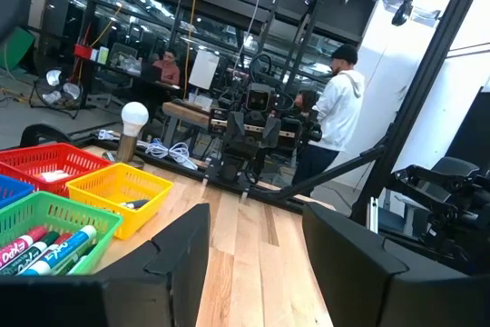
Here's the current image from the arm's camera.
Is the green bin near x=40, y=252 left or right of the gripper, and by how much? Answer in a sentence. The off-center distance of the green bin near x=40, y=252 from the gripper centerline is 22.4 centimetres to the left.
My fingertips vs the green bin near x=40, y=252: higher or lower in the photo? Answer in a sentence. The fingertips are higher in the photo.
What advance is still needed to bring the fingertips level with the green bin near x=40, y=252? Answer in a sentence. Only counting the approach direction, the green bin near x=40, y=252 is forward of the fingertip plane by 17.4 centimetres.
